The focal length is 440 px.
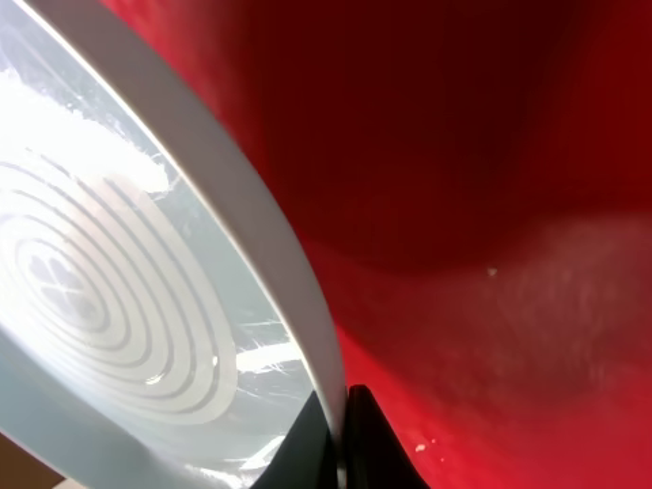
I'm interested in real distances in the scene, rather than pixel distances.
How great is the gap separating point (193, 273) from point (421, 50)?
6.7 centimetres

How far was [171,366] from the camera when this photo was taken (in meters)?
0.123

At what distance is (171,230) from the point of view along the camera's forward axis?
93 mm

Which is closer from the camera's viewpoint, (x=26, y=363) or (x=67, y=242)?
(x=67, y=242)

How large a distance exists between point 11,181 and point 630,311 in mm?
137

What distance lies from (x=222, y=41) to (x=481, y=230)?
0.093m

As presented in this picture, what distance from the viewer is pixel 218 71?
0.466ft

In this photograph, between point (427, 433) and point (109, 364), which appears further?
point (427, 433)

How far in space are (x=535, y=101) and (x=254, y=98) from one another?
0.285 feet

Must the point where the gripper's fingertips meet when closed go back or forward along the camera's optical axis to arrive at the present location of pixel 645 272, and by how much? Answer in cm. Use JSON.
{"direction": "back", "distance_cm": 1.9}

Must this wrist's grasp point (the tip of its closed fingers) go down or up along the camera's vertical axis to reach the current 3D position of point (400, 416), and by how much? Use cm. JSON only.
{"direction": "down", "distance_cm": 3.9}

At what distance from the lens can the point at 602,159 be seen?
0.072m

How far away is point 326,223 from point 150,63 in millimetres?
85

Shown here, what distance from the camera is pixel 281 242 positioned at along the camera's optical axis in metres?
0.077

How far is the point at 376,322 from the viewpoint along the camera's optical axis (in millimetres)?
158

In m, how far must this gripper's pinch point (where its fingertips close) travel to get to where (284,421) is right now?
0.024

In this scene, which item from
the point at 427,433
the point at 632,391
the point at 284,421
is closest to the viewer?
the point at 632,391

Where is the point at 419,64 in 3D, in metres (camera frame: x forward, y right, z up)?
(0.089, 0.019, 0.037)

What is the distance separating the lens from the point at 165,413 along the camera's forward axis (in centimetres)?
14.0

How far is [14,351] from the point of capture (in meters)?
0.150

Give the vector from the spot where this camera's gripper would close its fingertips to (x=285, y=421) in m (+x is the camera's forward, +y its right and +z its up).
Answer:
(0.017, -0.013, -0.010)

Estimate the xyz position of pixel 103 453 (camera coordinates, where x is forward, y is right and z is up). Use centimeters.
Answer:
(15.7, -7.8, -7.3)

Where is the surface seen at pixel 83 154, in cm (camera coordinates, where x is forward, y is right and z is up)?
(9.1, -4.9, 1.8)

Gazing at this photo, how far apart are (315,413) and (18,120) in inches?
3.36

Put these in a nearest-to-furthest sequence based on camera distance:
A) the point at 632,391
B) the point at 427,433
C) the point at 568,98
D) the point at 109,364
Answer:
the point at 568,98, the point at 632,391, the point at 109,364, the point at 427,433

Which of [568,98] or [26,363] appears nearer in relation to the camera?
[568,98]

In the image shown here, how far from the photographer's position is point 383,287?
142mm
